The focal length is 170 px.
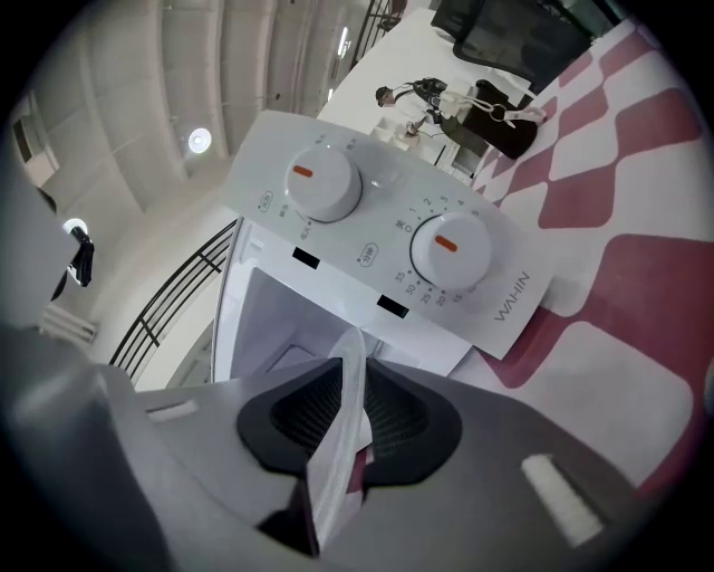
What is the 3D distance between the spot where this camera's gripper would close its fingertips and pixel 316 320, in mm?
335

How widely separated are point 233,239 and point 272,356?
1.070ft

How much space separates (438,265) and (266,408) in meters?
0.09

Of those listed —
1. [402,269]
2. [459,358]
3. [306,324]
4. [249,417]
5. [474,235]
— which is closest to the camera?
[249,417]

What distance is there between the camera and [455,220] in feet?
0.23

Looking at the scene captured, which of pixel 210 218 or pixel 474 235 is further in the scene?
pixel 210 218

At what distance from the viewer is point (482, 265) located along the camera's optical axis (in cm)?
7.0

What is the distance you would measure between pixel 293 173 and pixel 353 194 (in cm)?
3.2

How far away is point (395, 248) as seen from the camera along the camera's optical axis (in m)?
0.09

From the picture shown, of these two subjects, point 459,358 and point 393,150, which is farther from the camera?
point 459,358

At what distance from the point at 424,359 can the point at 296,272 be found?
12.9 cm

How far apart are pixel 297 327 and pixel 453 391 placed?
427 millimetres

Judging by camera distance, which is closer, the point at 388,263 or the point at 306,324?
the point at 388,263

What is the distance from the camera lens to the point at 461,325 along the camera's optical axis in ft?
0.31

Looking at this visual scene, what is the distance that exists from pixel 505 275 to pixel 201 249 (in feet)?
12.65

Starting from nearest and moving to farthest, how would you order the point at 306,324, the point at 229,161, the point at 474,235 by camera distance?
1. the point at 474,235
2. the point at 306,324
3. the point at 229,161

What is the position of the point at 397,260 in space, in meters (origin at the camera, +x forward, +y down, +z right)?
(0.092, -0.012, 0.024)

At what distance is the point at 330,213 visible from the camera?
0.276ft

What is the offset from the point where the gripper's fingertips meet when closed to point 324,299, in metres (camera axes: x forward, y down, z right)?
(0.029, -0.039, -0.019)

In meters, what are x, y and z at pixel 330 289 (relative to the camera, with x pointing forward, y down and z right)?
(0.131, 0.006, -0.019)

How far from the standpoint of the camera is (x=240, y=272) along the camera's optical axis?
0.476ft

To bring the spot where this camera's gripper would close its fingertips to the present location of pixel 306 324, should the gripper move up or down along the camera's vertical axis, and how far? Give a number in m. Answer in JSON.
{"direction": "down", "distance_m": 0.060}

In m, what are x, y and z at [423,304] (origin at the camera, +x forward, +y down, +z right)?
(0.096, 0.013, 0.041)

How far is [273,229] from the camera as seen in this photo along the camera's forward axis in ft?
0.33

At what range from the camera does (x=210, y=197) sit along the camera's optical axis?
302.3cm

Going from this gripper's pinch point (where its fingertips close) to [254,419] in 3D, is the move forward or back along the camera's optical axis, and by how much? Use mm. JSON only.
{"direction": "back", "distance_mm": 62}

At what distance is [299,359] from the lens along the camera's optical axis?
41.3 centimetres
